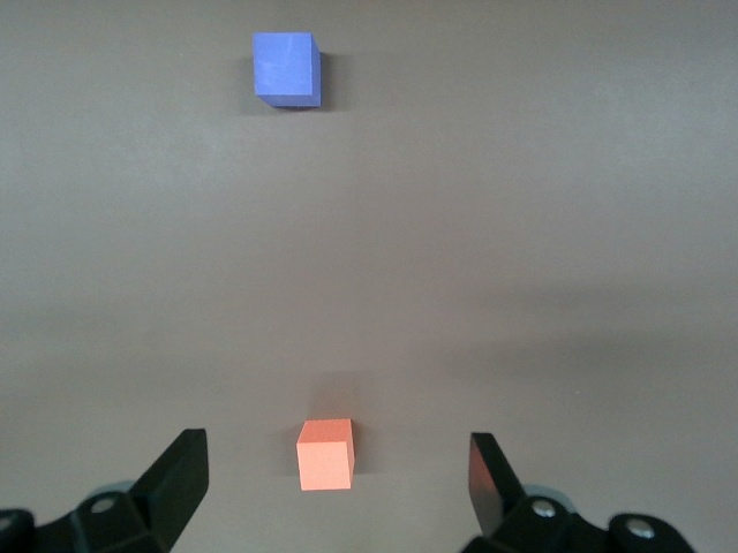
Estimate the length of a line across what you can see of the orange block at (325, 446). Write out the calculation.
True span ≈ 8.3 cm
Opposite edges: (325, 419), (325, 490)
Apparent span = 490 - 419 = 71 px
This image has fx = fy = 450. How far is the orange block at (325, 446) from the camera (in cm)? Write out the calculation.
Depth = focal length · true span / apparent span = 450 · 8.3 / 71 = 52.6 cm
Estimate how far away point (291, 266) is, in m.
0.55
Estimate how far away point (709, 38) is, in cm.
48.6
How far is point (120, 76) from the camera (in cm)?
51.0
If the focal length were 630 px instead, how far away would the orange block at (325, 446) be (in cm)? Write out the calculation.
Depth = focal length · true span / apparent span = 630 · 8.3 / 71 = 73.6 cm
